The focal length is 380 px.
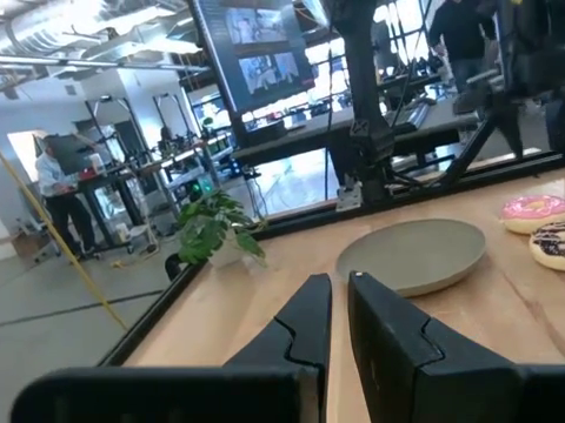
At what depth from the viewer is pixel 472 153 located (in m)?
0.702

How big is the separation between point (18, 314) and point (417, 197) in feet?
12.125

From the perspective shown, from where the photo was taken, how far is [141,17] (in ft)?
14.405

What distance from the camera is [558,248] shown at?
1.271 ft

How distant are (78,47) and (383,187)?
16.128 feet

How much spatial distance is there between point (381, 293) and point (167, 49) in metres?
5.175

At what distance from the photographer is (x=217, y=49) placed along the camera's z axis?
1176 millimetres

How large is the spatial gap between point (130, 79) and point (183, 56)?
691mm

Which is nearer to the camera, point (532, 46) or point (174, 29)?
point (532, 46)

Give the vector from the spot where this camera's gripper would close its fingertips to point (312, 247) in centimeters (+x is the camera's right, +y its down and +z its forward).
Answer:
(4.0, 4.5, 57.9)

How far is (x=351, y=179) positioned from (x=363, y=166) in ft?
0.346

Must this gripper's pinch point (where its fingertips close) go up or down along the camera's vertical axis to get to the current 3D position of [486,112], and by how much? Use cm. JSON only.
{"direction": "up", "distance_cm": 14.9}

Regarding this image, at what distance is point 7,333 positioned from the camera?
2.979 meters

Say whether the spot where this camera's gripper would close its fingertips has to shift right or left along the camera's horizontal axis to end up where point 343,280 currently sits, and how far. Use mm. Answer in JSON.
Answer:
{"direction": "right", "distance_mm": 68}

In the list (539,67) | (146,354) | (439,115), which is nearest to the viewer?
(539,67)

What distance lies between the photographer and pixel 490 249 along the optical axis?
1.567 feet

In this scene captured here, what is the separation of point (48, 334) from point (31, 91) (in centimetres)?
317.8

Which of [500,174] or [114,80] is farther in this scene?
[114,80]

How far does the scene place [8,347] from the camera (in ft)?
8.935

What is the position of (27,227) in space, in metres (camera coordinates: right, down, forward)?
(-3.144, 0.198, 4.817)

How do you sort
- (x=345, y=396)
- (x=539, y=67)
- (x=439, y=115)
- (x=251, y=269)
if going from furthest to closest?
(x=439, y=115)
(x=251, y=269)
(x=539, y=67)
(x=345, y=396)

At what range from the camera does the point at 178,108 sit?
186.84 inches

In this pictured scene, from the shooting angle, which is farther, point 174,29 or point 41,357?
point 174,29

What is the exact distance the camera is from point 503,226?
0.528 metres

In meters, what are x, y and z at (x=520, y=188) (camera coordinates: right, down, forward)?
(0.409, -0.039, 0.631)

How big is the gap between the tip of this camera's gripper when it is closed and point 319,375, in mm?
53

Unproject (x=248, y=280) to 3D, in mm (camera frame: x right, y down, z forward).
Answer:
(-55, 115, 641)
